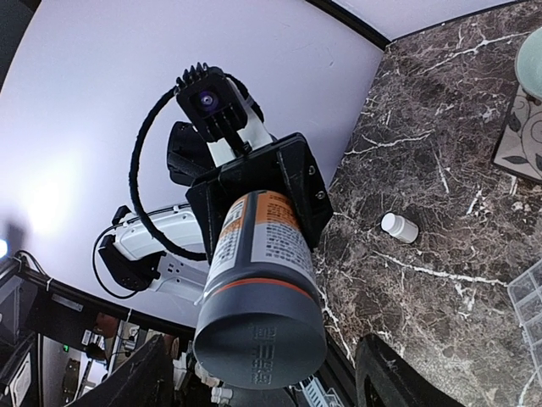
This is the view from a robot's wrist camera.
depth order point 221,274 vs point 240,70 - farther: point 240,70
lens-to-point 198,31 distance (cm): 62.4
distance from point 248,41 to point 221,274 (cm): 70.3
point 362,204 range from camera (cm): 57.9
